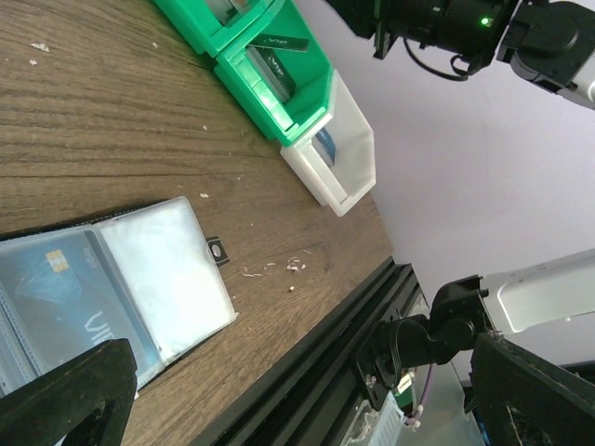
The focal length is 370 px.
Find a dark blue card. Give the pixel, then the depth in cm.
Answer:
(56,288), 17.8 cm

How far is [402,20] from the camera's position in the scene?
1.247ft

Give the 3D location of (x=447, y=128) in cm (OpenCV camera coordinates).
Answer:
(28.5, -19.0, 70.5)

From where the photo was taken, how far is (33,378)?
0.16 m

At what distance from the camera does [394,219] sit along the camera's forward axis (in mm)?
769

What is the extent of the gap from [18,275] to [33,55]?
15.1 cm

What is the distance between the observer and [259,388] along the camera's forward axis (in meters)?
0.29

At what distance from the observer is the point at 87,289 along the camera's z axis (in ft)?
0.63

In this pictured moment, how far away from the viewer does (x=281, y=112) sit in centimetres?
40.4

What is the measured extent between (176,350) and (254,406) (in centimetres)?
9.0

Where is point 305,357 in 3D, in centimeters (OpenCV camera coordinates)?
(0.4, 12.8, 35.4)

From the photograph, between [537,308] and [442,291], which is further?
[442,291]

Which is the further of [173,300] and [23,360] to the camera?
[173,300]

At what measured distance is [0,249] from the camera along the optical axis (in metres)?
0.16

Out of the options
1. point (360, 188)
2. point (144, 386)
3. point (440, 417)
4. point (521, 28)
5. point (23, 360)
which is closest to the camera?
point (23, 360)

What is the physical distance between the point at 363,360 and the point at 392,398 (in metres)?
0.09

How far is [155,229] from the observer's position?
0.23 metres

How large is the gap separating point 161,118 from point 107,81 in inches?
1.88
